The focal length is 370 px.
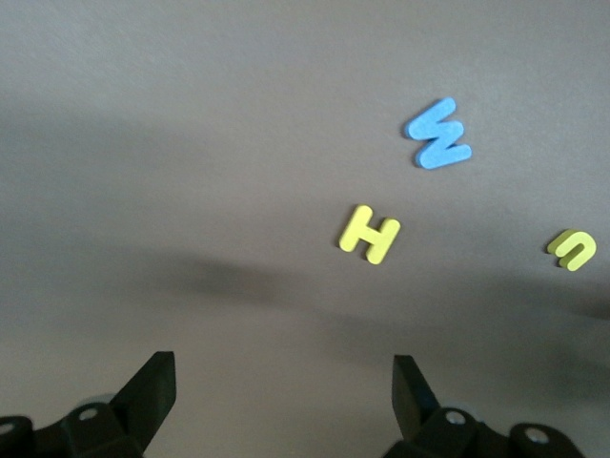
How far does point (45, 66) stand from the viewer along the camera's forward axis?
0.683ft

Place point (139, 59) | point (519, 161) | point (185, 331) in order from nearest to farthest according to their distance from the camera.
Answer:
point (139, 59), point (519, 161), point (185, 331)

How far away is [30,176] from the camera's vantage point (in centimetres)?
22.3

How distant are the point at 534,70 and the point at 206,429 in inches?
12.99

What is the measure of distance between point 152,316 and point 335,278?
12.7cm

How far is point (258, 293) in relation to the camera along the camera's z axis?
0.818ft

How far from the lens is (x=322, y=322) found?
0.844 feet

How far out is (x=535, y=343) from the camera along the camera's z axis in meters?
0.27

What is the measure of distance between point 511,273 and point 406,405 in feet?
0.55

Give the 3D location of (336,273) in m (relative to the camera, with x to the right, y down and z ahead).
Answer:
(0.019, 0.027, 0.248)

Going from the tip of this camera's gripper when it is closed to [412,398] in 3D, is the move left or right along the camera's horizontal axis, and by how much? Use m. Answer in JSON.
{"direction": "right", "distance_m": 0.045}

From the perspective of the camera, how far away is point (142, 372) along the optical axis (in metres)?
0.13

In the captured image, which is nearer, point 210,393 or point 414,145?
point 414,145

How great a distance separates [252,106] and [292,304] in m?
0.13

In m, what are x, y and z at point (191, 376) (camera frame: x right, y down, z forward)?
(-0.084, 0.103, 0.264)

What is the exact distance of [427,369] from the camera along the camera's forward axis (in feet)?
0.89

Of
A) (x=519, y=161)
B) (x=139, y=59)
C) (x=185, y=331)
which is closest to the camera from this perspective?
(x=139, y=59)

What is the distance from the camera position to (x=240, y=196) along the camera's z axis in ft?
0.76

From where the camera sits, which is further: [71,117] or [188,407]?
[188,407]

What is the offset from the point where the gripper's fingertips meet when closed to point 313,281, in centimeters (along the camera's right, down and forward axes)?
(1.4, -2.9, 8.5)

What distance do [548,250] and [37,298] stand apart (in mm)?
345

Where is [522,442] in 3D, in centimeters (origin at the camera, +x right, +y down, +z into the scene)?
(5.5, 5.3, 9.4)

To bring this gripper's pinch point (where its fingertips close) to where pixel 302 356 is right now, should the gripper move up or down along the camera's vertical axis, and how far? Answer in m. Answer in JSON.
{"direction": "down", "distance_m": 0.026}

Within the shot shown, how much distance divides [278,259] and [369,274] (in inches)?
2.43

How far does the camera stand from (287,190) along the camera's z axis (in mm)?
232

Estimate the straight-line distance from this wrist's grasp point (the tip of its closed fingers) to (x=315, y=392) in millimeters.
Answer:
121
